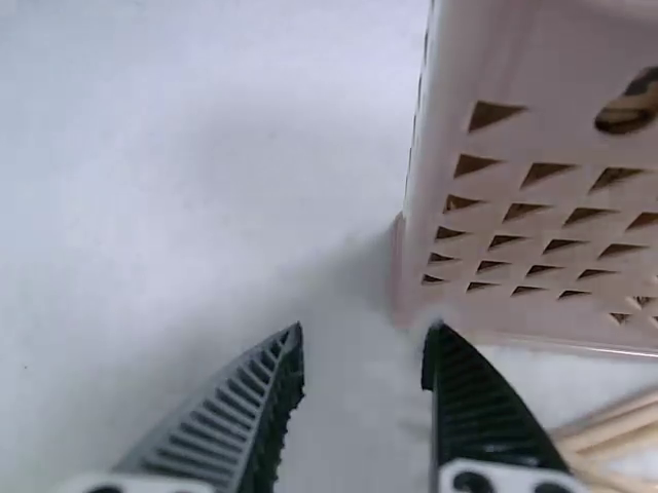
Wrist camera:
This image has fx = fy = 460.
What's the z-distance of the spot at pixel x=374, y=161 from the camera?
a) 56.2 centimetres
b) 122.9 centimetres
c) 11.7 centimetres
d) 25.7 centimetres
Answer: d) 25.7 centimetres
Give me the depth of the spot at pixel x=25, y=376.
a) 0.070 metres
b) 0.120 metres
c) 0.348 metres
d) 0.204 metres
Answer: d) 0.204 metres
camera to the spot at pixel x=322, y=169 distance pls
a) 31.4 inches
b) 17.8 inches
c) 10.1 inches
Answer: c) 10.1 inches
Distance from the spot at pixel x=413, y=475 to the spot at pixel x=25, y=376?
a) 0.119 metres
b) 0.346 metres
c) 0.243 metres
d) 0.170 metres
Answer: d) 0.170 metres
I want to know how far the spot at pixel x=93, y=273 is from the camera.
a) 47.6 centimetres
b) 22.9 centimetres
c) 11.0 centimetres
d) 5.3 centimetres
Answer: b) 22.9 centimetres
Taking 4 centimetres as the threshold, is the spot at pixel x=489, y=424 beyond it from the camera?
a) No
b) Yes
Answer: b) Yes
